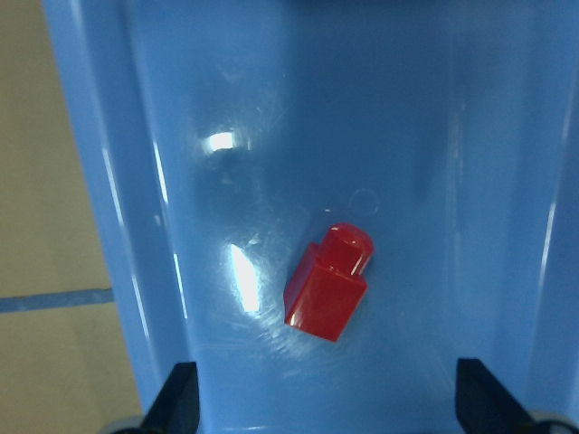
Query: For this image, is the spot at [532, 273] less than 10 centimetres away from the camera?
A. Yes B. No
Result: B
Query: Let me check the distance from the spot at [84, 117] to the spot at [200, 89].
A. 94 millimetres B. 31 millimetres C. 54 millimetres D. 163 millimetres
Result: C
